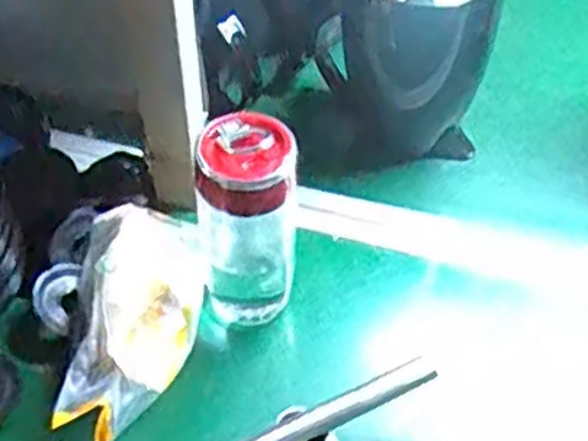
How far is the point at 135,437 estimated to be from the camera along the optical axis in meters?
0.62

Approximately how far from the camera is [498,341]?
2.278ft

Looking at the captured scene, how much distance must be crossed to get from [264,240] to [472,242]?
0.795ft

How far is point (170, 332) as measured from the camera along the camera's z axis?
0.64m

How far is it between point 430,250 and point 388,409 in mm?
172

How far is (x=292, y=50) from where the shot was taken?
0.87 meters

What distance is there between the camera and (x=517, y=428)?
0.64 m

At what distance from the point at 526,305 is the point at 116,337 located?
0.34 m

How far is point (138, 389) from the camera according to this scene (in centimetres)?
60.7

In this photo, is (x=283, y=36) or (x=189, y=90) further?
(x=283, y=36)

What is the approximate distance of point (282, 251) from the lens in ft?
2.06

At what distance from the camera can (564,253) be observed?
785 mm

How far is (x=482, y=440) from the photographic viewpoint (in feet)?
2.08

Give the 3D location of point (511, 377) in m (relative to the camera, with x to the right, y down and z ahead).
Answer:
(0.164, 0.119, 0.672)

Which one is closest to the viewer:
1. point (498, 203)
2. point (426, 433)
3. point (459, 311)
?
point (426, 433)

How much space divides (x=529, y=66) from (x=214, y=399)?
470 millimetres

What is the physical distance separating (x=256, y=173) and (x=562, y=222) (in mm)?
351

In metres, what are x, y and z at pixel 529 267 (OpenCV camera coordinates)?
(0.202, 0.041, 0.769)

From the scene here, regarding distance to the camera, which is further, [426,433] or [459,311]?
[459,311]

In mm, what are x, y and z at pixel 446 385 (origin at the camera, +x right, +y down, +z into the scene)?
(114, 123, 663)

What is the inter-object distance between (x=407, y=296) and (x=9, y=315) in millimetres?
320

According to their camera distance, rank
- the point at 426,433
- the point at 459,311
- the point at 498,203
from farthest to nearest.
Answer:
the point at 498,203 > the point at 459,311 > the point at 426,433

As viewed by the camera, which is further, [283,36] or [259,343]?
[283,36]
